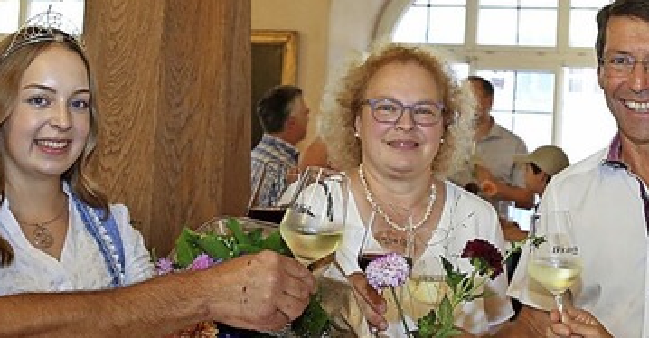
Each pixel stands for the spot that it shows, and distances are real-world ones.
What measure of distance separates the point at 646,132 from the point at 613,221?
0.23 metres

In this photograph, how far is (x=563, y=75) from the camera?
9.65 meters

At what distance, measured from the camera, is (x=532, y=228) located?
82.0 inches

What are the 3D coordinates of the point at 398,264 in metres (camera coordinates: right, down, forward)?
(0.13, 0.17, 1.94)

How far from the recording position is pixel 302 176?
2.03 m

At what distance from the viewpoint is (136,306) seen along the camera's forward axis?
172 cm

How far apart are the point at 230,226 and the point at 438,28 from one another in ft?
26.4

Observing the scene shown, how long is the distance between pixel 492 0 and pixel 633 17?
718 centimetres

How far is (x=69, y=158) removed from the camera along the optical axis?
224 centimetres

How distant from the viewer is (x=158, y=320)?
68.0 inches

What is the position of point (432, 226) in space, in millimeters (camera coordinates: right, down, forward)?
(285, 152, 2938)

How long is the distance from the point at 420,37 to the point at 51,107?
7803mm

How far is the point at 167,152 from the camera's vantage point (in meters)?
3.09

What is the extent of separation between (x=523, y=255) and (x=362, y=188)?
0.46m

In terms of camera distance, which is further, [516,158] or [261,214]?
[516,158]

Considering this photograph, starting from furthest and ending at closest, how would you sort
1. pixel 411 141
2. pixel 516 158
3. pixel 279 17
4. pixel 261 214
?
1. pixel 279 17
2. pixel 516 158
3. pixel 411 141
4. pixel 261 214

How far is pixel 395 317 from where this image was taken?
8.21 feet

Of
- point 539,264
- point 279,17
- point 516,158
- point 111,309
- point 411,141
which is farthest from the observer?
point 279,17

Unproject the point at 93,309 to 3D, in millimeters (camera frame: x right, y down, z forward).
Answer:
(-353, 215, 1692)

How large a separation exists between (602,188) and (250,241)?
1.21 metres

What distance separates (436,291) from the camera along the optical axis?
6.65ft

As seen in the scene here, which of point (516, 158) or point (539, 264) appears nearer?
point (539, 264)
